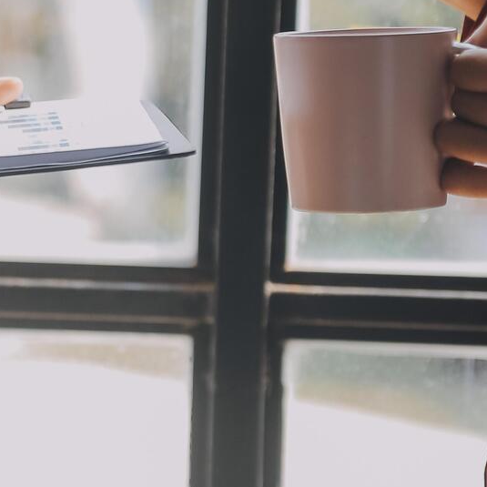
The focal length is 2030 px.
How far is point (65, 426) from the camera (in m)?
1.402
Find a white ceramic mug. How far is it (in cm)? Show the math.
Pixel: (363, 117)
Edges: (354, 211), (373, 28)
Size in pixels = √((373 - 354)² + (211 - 28)²) = 184 px
Real size ≈ 8.4 cm
Distance = focal length · real size / size in pixels = 2030 · 8.4 / 184 = 92.7 cm
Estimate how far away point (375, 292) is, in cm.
134.7
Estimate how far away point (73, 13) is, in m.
1.344
